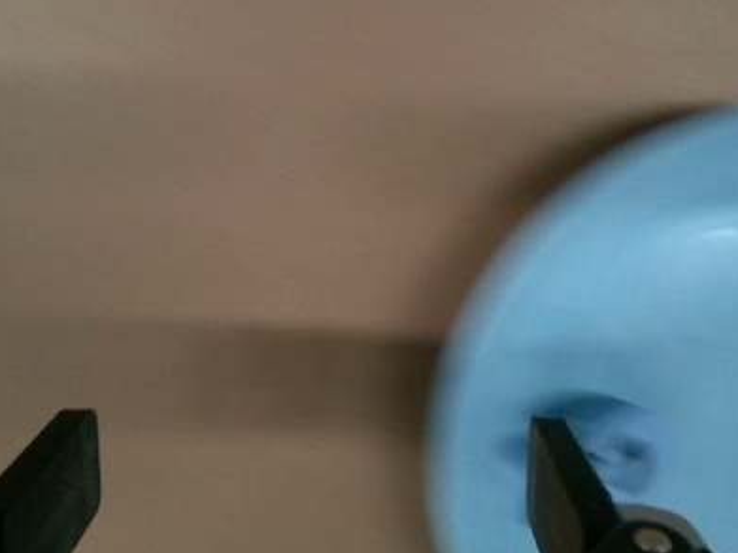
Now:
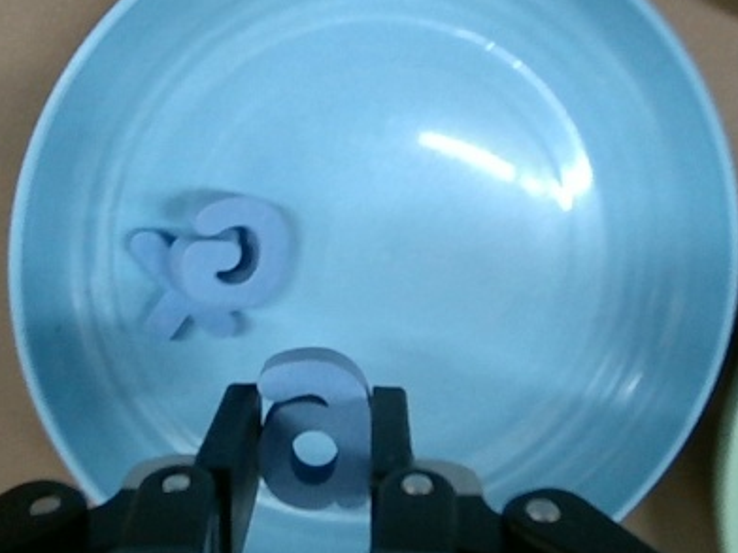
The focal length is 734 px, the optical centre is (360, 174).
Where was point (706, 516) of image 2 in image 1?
out of view
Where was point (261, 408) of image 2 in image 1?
on the gripper
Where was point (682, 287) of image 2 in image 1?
out of view
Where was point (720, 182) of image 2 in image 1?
out of view
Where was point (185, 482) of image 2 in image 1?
on the gripper
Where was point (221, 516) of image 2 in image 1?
on the gripper
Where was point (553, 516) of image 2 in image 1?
on the gripper
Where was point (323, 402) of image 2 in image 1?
out of view
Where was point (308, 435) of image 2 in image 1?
out of view
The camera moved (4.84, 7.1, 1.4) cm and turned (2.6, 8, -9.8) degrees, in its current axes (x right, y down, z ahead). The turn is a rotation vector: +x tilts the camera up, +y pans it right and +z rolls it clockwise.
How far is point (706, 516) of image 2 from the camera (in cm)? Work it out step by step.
In image 1: out of view, so can't triangulate
Estimated depth ≈ 24.7 cm
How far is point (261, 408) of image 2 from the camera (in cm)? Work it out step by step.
In image 1: it moves with the camera, so can't triangulate
Estimated depth ≈ 15.7 cm
